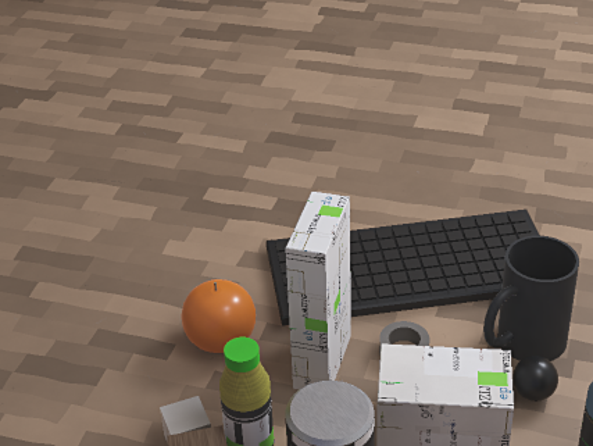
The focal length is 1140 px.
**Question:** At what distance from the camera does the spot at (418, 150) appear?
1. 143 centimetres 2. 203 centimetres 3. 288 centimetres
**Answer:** 1

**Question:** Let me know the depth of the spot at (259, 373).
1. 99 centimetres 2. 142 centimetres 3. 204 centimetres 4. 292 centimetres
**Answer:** 1

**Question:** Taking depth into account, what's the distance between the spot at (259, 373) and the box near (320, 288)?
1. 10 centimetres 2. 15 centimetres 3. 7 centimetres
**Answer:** 1

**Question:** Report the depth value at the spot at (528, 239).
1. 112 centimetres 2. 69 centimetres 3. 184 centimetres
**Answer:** 1

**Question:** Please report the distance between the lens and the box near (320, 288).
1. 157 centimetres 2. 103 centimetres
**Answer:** 2

